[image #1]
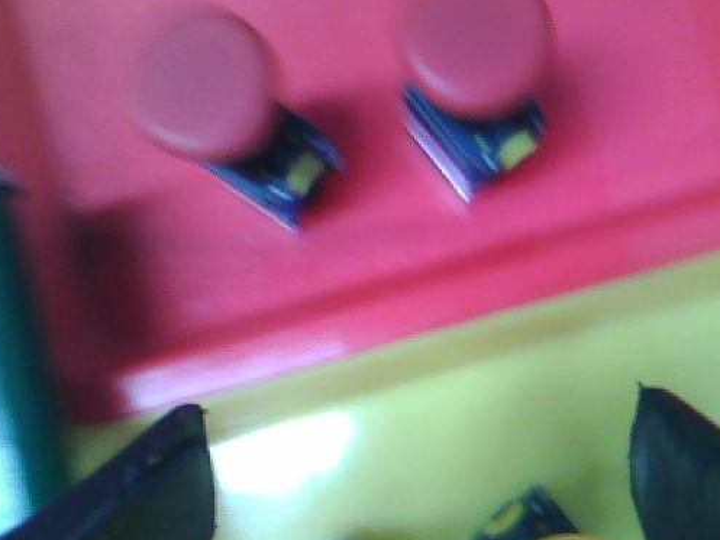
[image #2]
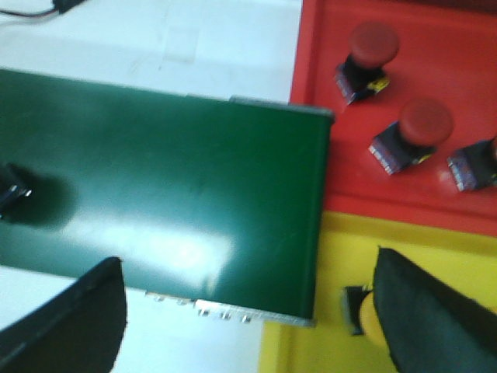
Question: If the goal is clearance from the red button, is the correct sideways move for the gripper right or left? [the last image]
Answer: Left

